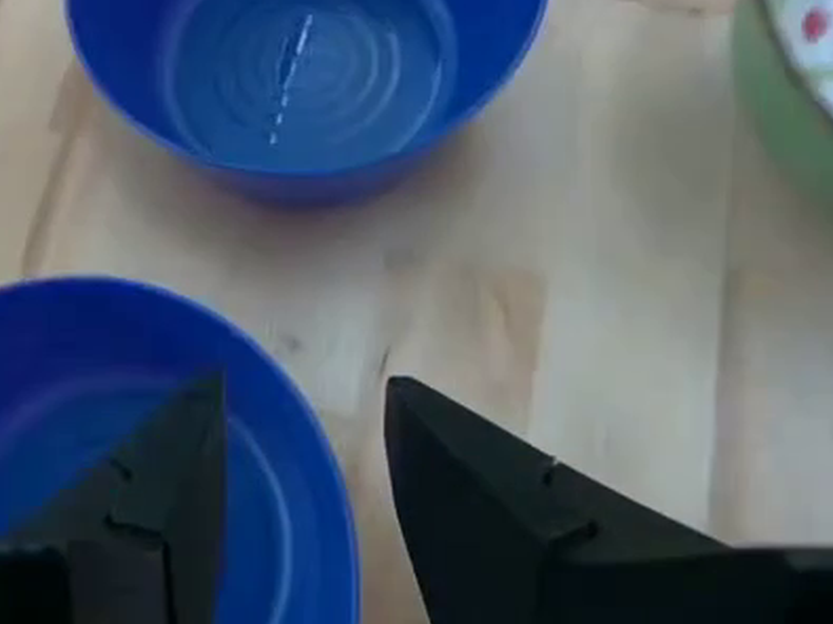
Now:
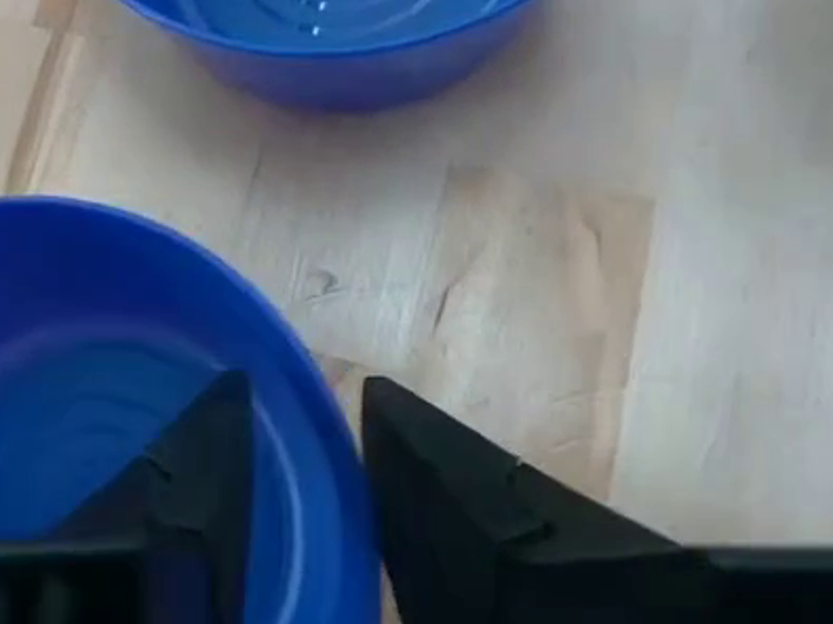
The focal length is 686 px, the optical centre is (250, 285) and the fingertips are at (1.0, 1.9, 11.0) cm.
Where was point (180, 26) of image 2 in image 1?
[179, 148]
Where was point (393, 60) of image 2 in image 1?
[341, 177]
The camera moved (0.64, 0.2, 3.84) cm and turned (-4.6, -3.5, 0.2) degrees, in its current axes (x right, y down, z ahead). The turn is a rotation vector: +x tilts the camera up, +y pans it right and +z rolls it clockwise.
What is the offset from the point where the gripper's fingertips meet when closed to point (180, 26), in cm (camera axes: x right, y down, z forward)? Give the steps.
In image 1: (179, 148)
Lens distortion: small
Corrected for the turn = (179, 148) rotated by (4.6, 3.5, -0.2) degrees = (220, 91)
Disparity in y = 91 - 26 = 65 px
Pixels from centre = 91 - 285 = -194 px
Depth = (focal length × move down - pixels from centre × move ahead) / disparity = (686 × 0.2 - (-194) × 3.84) / 65 = (137.2 - (-744.96)) / 65 = 882.16 / 65 = 13.6 cm
Right of the camera = (x - centre x) × depth / focal length = (180 - 250) × 13.6 / 686 = -1.4 cm
Down from the camera = (y - centre y) × depth / focal length = (26 - 285) × 13.6 / 686 = -5.1 cm
From the fingertips = (right, down, depth) - fingertips = (-1.4, -5.1, 13.6) - (1.0, 1.9, 11.0) = (-2.4, -7.0, 2.6) cm
Is that point where the fingertips would close? no
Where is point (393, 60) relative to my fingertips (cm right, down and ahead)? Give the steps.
In image 1: (341, 177)
Lens distortion: small
Corrected for the turn = (341, 177) rotated by (4.6, 3.5, -0.2) degrees = (385, 118)
Disparity in y = 118 - 60 = 58 px
Pixels from centre = 118 - 285 = -167 px
Depth = (focal length × move down - pixels from centre × move ahead) / disparity = (686 × 0.2 - (-167) × 3.84) / 58 = (137.2 - (-641.28)) / 58 = 778.48 / 58 = 13.4 cm
Right of the camera = (x - centre x) × depth / focal length = (393 - 250) × 13.4 / 686 = 2.8 cm
Down from the camera = (y - centre y) × depth / focal length = (60 - 285) × 13.4 / 686 = -4.4 cm
From the fingertips = (right, down, depth) - fingertips = (2.8, -4.4, 13.4) - (1.0, 1.9, 11.0) = (1.8, -6.3, 2.4) cm
Is that point where the fingertips would close? no
